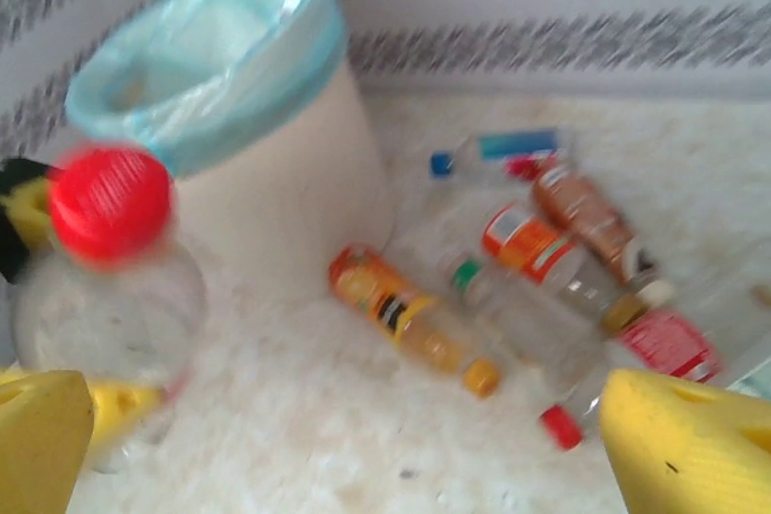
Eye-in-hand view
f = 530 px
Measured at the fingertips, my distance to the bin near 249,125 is 14 in.
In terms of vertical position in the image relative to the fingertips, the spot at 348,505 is further down.
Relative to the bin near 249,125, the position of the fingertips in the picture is lower.
